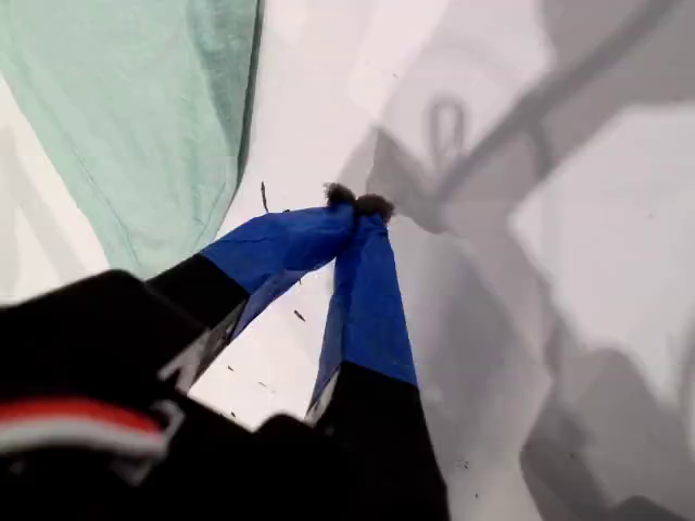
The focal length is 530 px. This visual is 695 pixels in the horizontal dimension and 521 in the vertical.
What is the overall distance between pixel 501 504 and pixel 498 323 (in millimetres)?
75

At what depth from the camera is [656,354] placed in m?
0.146

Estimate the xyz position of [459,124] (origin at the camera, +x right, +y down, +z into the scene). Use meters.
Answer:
(0.033, -0.039, 0.151)

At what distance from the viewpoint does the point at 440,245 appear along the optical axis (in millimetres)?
171

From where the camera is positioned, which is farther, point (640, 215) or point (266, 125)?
point (266, 125)

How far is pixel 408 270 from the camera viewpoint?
0.598ft

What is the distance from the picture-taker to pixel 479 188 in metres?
0.156

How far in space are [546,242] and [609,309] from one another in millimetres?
25

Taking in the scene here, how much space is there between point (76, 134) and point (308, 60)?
15.1 centimetres

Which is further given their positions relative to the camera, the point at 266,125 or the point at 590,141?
the point at 266,125

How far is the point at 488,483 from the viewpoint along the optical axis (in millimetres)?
197

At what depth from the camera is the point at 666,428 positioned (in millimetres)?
152

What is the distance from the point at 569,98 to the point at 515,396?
3.78 inches

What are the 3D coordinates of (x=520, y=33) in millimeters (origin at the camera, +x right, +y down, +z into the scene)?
(44, -57, 134)

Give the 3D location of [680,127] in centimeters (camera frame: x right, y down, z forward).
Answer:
(7.7, -3.0, 12.3)

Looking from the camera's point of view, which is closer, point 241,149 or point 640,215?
point 640,215

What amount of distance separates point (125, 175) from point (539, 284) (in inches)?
7.54

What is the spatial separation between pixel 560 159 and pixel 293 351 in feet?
0.445

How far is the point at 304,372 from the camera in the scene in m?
0.230

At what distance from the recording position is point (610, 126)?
13.1 centimetres

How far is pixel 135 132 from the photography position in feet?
0.766
